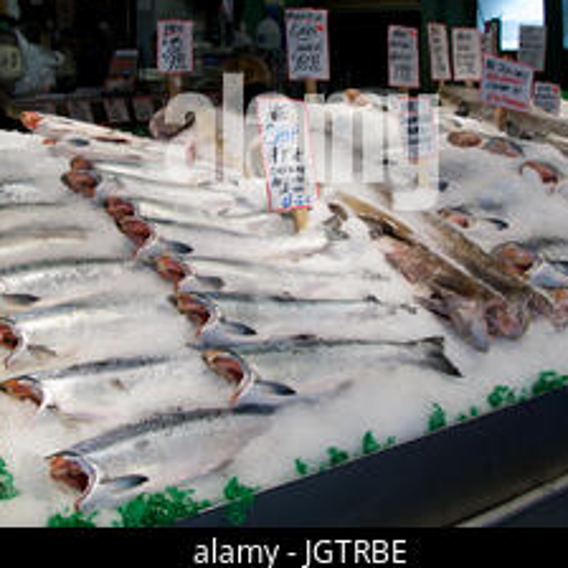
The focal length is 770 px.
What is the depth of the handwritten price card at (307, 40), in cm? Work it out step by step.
Opposite edges: (305, 7), (309, 81)
Physical size ≈ 34.8 cm
Size in the image = √((309 - 305)² + (81 - 7)²) = 74 px
Distance from the camera = focal length · physical size / size in the image = 770 · 34.8 / 74 = 362.1 cm
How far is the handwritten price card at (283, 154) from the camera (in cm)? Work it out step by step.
Opposite edges: (278, 95), (294, 212)
Physical size ≈ 39.7 cm
Size in the image = √((294 - 278)² + (212 - 95)²) = 118 px
Distance from the camera = focal length · physical size / size in the image = 770 · 39.7 / 118 = 259.1 cm
